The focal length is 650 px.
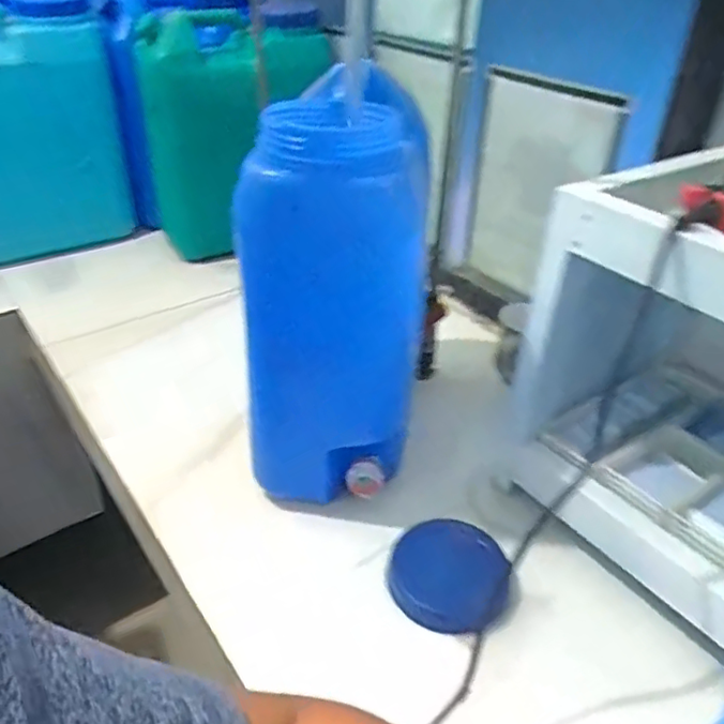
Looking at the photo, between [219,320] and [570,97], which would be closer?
[570,97]

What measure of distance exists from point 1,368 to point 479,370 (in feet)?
2.440

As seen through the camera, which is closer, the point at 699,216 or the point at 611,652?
the point at 699,216

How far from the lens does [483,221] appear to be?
3.212 feet

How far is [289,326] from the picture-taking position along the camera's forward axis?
0.618 m

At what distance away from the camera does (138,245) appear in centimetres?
118.3

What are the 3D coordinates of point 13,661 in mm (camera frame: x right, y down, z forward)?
(-106, 91, 198)

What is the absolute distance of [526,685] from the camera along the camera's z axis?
0.576 m

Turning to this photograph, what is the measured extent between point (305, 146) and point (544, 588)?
1.575 ft

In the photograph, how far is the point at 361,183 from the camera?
528mm

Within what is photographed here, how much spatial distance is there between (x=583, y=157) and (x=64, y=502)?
100.7cm

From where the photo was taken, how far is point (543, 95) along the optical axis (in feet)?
2.749

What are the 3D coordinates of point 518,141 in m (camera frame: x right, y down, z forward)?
(0.216, -0.302, 0.890)

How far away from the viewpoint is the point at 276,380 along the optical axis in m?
0.643

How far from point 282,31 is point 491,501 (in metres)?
0.797

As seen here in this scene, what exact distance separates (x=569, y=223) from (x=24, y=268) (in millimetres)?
922

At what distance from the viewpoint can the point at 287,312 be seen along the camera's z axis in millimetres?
609

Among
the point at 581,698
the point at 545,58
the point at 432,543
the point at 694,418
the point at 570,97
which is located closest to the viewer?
the point at 581,698

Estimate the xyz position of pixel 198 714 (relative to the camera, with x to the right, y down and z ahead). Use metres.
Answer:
(-0.059, 0.127, 0.234)

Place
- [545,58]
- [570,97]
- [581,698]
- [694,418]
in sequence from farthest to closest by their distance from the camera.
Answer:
[545,58], [570,97], [694,418], [581,698]

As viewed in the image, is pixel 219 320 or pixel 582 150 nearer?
pixel 582 150

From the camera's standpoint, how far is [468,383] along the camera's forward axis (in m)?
0.902

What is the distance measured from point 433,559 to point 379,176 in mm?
372
